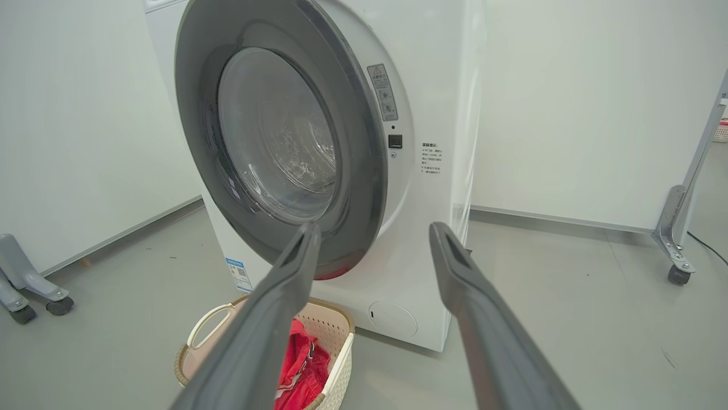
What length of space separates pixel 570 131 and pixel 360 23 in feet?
2.584

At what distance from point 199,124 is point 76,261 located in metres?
1.047

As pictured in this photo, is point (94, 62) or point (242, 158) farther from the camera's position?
point (94, 62)

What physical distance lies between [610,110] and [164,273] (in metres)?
1.501

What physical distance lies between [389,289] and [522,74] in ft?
2.452

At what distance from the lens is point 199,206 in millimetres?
1493

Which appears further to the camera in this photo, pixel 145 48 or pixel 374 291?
pixel 145 48

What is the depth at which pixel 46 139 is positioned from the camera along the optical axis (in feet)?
2.870

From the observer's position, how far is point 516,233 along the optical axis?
100.9 cm

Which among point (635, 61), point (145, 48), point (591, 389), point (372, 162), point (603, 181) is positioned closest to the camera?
point (372, 162)

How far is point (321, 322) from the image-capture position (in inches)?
22.88

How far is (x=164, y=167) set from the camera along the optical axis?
1.269m

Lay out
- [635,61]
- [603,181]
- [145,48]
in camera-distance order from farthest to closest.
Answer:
[145,48]
[603,181]
[635,61]

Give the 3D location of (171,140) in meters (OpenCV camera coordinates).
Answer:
(-0.861, -0.282, 1.260)

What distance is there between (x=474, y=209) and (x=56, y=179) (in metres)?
1.497

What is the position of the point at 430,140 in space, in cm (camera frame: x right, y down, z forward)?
(9.7, -8.6, 39.0)

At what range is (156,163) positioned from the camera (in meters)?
1.233

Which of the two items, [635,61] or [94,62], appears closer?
[635,61]

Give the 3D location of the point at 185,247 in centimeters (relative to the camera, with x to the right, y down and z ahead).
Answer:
(-69.8, 18.0, 110.9)

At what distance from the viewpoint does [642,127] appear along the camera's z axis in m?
0.747

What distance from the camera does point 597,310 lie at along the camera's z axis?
67.0 cm

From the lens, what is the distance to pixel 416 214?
1.477 ft

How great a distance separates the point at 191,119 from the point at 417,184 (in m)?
0.406
